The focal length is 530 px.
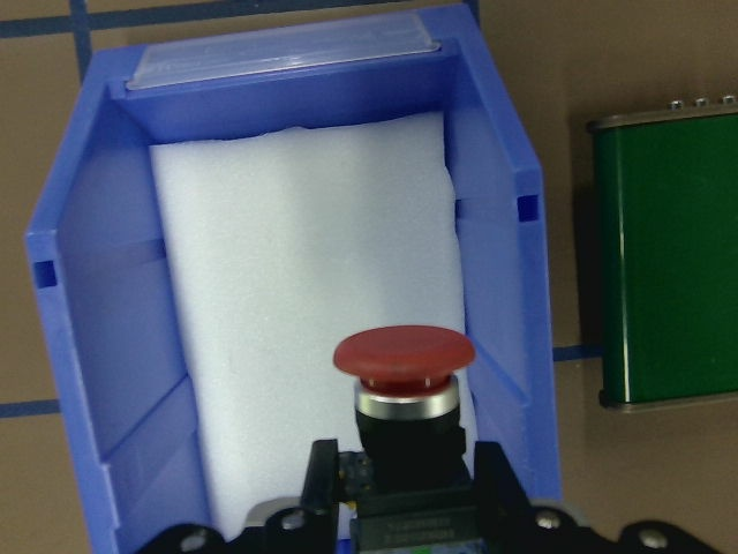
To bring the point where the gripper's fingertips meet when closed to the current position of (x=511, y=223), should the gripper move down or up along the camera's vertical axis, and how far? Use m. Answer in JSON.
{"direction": "up", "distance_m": 0.080}

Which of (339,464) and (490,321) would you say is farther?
(490,321)

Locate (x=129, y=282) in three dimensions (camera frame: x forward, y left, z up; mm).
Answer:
(269, 122, -1)

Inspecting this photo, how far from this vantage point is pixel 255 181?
0.31 metres

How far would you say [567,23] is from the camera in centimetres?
33.5

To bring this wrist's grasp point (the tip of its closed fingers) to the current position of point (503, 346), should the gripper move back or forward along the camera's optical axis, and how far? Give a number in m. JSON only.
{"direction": "forward", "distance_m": 0.092}

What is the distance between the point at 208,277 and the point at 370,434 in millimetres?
206

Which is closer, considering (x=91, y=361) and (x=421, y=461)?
(x=421, y=461)

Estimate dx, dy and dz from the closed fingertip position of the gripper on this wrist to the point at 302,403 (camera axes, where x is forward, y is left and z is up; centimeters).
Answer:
(17.0, 5.5, -1.9)

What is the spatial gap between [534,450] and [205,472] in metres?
0.21

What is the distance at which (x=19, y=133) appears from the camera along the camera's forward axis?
329 mm

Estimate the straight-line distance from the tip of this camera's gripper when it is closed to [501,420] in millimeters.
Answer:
118

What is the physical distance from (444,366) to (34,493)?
0.36 meters

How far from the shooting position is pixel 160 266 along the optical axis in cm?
30.7

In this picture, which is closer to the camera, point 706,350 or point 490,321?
point 490,321

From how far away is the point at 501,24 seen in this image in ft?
1.09

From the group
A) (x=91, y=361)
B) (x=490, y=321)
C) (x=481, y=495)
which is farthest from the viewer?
(x=490, y=321)

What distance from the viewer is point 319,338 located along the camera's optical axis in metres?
0.33

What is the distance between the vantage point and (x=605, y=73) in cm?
34.1

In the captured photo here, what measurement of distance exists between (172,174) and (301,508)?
0.24 metres

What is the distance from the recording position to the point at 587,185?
34.8 centimetres

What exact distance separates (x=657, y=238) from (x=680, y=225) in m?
0.01

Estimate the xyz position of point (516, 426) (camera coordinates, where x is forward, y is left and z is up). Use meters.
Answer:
(0.238, -0.064, -0.065)

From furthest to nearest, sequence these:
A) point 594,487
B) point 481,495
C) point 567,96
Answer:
point 594,487 → point 567,96 → point 481,495

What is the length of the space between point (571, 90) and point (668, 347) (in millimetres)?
169

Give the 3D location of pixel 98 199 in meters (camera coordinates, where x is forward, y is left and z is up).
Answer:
(0.247, 0.126, 0.037)

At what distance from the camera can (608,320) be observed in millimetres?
300
